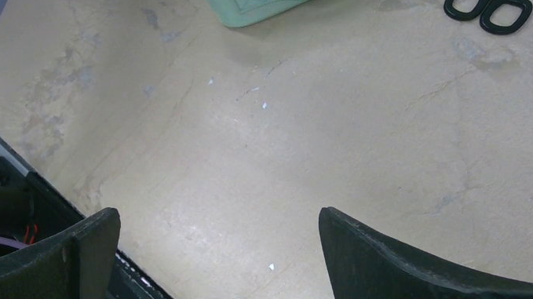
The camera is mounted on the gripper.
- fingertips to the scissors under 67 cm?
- Yes.
